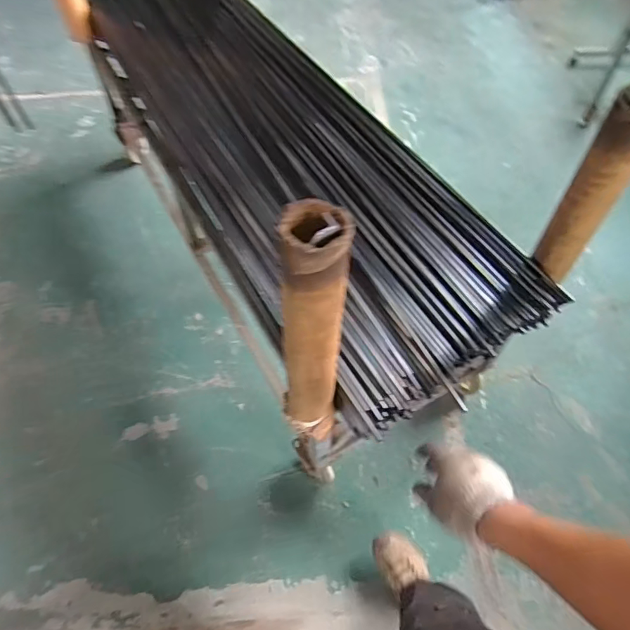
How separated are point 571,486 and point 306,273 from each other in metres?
1.298

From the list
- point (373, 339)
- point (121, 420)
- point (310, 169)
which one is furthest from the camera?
point (121, 420)

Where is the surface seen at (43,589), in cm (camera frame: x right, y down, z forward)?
(-72.9, 73.6, 127.1)

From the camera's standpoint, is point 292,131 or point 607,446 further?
point 607,446

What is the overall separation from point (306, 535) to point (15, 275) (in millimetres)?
1593

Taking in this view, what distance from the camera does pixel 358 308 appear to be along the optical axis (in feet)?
3.157

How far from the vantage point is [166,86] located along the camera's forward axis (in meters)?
1.447

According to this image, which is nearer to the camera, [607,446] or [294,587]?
[294,587]

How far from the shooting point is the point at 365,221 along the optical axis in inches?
44.14

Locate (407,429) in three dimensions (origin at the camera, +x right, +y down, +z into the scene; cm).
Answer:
(29.1, 36.2, 149.2)

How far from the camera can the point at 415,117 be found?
2.544m

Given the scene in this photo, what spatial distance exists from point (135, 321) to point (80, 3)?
1.163 m

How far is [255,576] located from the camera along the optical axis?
129.8 cm

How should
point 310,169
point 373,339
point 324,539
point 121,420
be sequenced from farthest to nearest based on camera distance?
point 121,420 → point 324,539 → point 310,169 → point 373,339

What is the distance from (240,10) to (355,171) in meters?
0.986

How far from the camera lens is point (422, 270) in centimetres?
102.6

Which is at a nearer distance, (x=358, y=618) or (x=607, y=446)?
(x=358, y=618)

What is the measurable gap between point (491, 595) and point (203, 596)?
29.84 inches

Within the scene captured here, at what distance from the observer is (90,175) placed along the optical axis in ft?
7.396

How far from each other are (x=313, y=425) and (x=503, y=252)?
0.573 meters

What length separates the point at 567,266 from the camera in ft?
3.205

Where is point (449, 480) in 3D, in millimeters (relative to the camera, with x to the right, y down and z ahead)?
(163, 200, 573)

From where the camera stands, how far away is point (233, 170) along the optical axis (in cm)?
122.7
